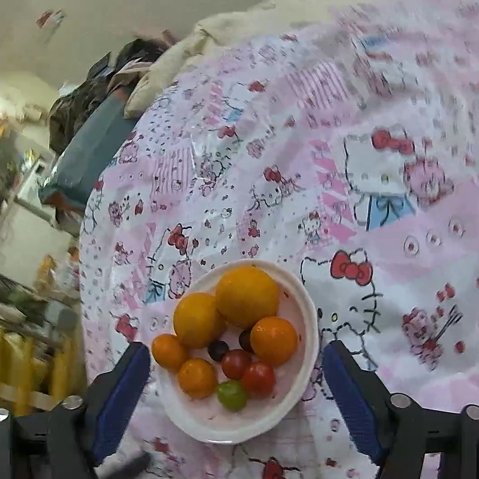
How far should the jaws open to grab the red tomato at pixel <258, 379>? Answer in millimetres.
29 mm
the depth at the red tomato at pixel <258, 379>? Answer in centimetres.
23.4 cm
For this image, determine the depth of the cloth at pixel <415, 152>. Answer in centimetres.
22.9 cm
